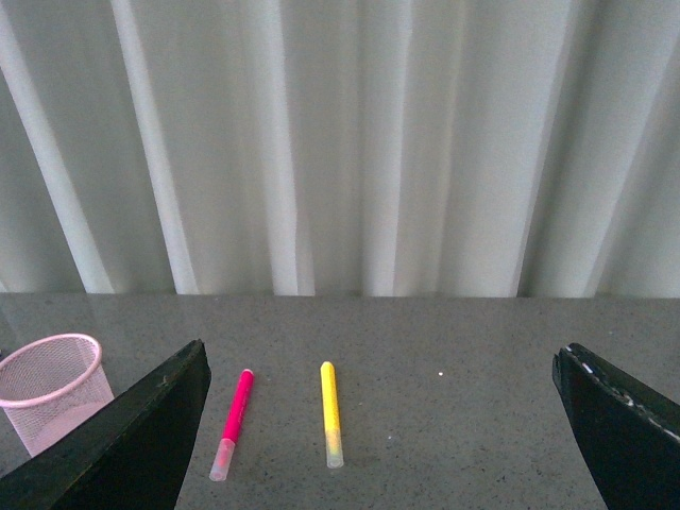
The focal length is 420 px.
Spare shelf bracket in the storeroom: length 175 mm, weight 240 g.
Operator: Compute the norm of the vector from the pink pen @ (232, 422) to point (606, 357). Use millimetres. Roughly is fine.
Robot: They're about 454 mm apart.
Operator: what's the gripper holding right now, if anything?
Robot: nothing
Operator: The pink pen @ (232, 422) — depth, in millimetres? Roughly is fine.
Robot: I'd estimate 429 mm.
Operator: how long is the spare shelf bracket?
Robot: The spare shelf bracket is 175 mm long.
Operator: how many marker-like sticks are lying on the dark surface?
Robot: two
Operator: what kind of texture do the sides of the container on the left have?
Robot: fine mesh
